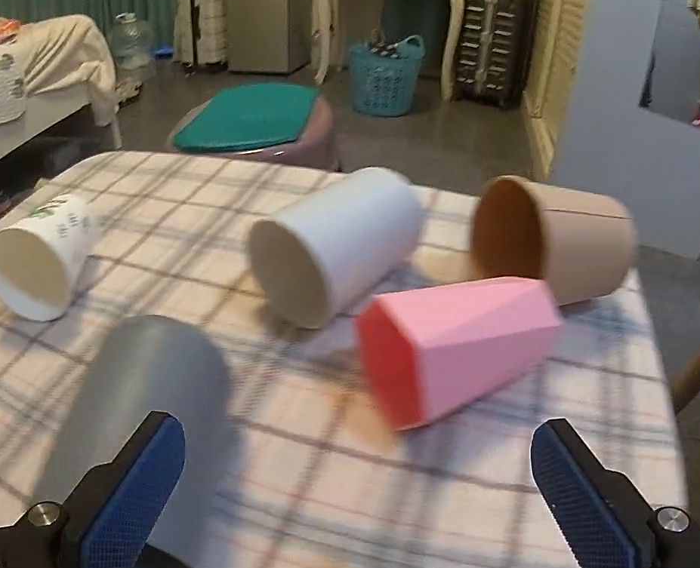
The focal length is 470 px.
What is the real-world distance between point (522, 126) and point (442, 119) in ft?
1.373

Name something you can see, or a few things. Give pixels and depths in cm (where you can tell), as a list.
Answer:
- pink faceted cup (457, 351): 19.5 cm
- plain white cup (333, 253): 24.1 cm
- grey cup (141, 409)

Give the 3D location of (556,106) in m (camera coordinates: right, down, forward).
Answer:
(0.748, -0.650, 1.493)

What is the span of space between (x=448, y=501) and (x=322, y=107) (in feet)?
2.223

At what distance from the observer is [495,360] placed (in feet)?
0.684

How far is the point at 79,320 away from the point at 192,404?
0.507 ft

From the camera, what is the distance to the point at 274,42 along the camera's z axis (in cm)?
242.4

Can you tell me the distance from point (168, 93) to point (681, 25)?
244.6cm

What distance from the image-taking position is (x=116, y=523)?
7.3 centimetres

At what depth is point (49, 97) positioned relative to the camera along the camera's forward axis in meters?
1.254

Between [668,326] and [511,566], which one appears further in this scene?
[668,326]

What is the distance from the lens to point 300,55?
259.6 centimetres

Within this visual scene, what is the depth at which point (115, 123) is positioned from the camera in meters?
1.628

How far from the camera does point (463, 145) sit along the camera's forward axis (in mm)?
1829

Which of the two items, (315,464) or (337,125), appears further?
(337,125)

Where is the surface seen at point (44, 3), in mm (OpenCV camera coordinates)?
(-2214, -2034, 2364)

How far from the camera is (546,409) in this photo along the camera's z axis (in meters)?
0.233

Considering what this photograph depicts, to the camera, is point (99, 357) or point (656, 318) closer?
point (99, 357)
